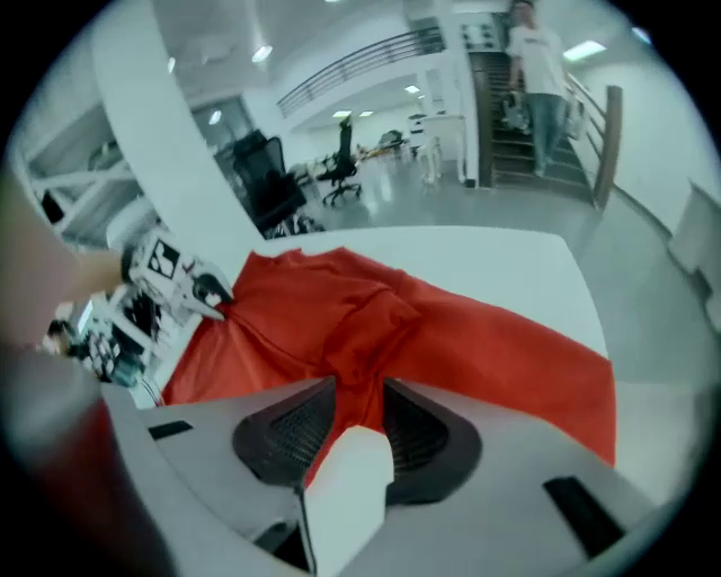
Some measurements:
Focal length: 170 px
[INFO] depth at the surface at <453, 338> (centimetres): 13
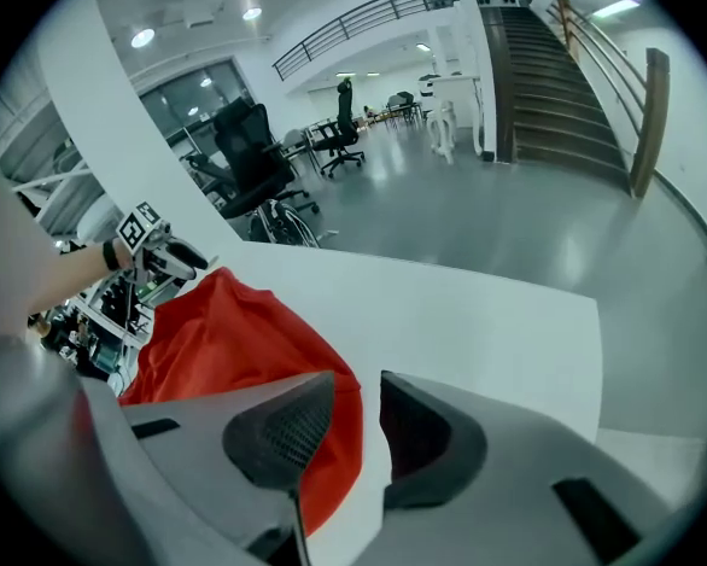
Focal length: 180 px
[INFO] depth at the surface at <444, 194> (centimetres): 116
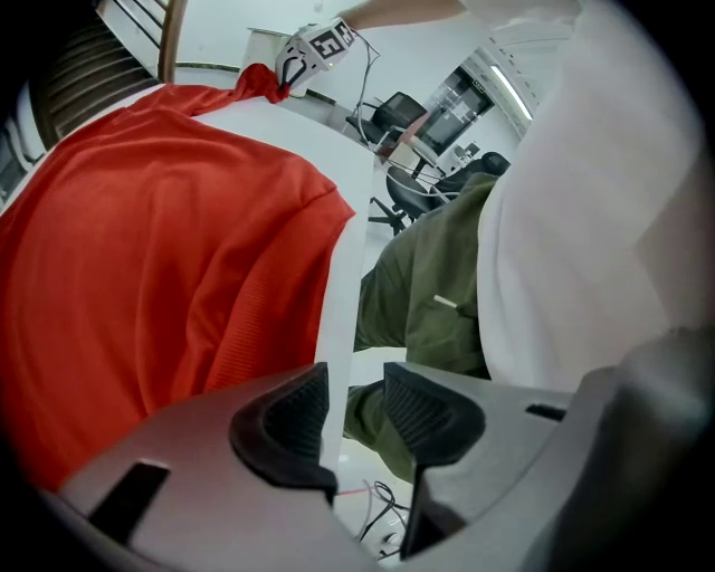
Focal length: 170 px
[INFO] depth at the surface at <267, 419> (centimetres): 5
